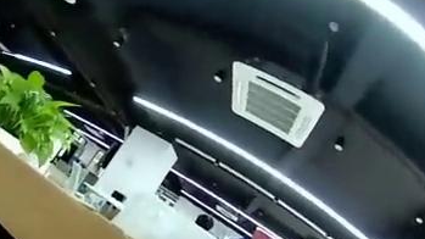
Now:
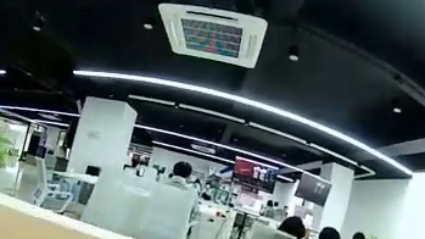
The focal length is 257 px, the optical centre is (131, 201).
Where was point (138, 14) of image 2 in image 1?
[212, 64]
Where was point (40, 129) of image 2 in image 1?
[81, 141]
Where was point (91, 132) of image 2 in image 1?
[129, 160]
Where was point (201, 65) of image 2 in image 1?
[252, 131]
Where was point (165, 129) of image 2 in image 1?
[197, 182]
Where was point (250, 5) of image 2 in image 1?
[314, 86]
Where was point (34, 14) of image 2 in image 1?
[119, 29]
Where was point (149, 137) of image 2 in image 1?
[179, 185]
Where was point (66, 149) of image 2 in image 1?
[100, 167]
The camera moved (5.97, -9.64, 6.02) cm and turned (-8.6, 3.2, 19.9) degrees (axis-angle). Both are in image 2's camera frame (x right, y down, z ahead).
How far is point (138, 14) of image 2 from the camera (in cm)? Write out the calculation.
Same point in image 1: (212, 64)
Lens distortion: too large to triangulate
Depth by eye ≈ 210.0 cm
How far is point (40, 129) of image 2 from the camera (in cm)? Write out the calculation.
Same point in image 1: (81, 141)
Lens distortion: too large to triangulate
Depth by eye ≈ 495.7 cm
